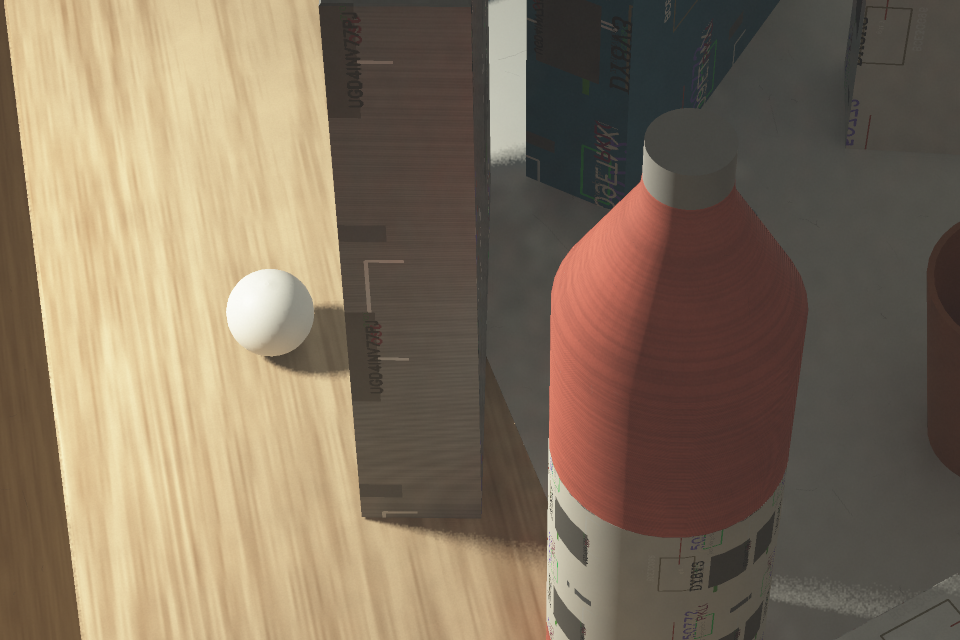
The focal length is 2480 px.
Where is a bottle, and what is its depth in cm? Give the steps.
Pixel: (671, 403)
Edges: (550, 372), (799, 376)
Apparent span = sqrt((799 - 550)**2 + (376 - 372)**2) = 249 px
Real span ~ 8.6 cm
Distance = focal length * real span / apparent span = 2480 * 8.6 / 249 = 85.7 cm
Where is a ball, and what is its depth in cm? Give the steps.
Pixel: (270, 312)
Edges: (226, 312), (313, 312)
Apparent span = 313 - 226 = 87 px
Real span ~ 3.9 cm
Distance = focal length * real span / apparent span = 2480 * 3.9 / 87 = 111.2 cm
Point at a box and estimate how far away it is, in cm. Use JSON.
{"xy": [413, 243], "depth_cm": 93.9}
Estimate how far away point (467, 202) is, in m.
0.92
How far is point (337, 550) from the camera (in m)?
1.07
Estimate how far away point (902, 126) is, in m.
1.20
